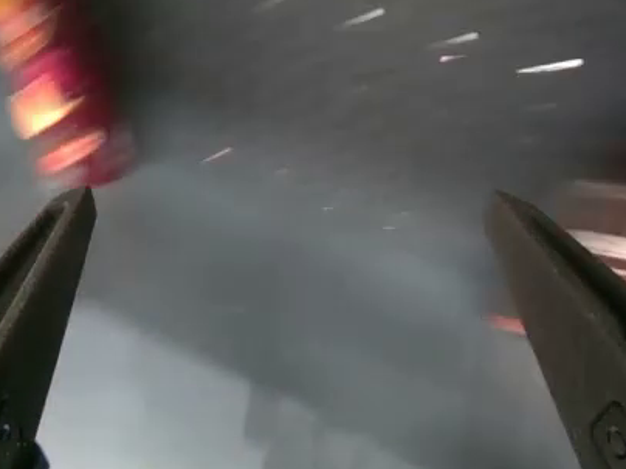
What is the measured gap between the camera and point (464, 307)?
1.316ft

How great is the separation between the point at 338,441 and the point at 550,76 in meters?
0.251

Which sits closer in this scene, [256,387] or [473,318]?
[256,387]

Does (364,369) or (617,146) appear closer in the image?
(617,146)

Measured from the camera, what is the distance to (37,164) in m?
0.450

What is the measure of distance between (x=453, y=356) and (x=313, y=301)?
0.107 metres

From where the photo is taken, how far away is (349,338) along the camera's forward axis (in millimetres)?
378

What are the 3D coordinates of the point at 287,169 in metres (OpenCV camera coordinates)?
(-0.021, -0.052, 0.402)

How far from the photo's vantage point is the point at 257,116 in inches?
14.76

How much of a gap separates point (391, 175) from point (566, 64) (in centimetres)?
13.0

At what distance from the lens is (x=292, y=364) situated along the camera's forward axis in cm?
35.9

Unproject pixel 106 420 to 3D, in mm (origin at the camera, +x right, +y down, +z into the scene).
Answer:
(-135, 121, 319)

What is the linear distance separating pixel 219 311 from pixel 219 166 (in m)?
0.125

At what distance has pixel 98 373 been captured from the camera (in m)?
0.338

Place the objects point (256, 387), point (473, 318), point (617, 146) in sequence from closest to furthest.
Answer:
1. point (617, 146)
2. point (256, 387)
3. point (473, 318)

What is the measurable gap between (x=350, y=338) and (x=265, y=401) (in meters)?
0.079

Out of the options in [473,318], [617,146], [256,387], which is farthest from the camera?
[473,318]

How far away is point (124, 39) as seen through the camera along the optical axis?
366 mm

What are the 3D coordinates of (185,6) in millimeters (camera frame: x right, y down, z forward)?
(-87, -155, 330)

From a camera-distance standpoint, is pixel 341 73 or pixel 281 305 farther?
pixel 281 305

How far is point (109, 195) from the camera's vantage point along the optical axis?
17.29 inches

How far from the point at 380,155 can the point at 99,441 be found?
26.8 centimetres

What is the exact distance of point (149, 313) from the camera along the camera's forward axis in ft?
1.220
